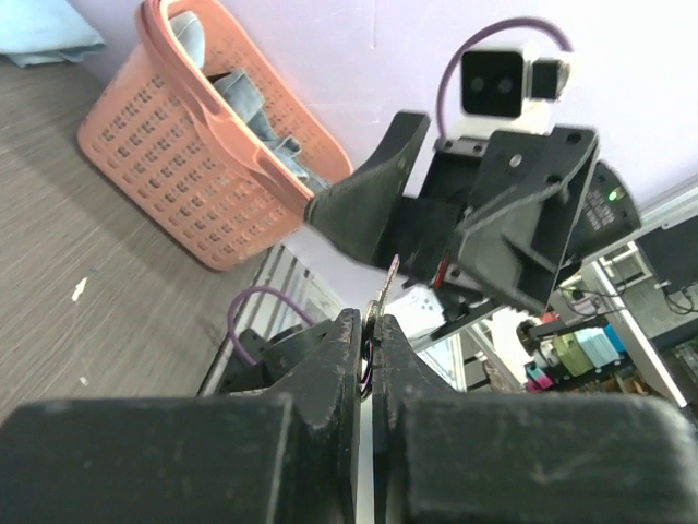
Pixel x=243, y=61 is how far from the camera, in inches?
24 in.

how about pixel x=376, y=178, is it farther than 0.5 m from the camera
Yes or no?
No.

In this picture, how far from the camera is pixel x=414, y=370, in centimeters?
9 cm.

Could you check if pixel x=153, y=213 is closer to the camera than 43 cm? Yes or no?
No.

